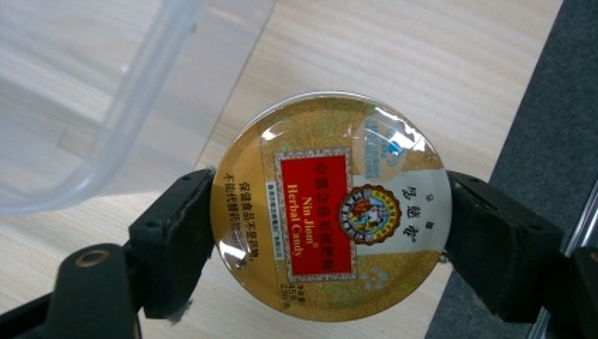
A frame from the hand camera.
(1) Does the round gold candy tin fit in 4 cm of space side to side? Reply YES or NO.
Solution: NO
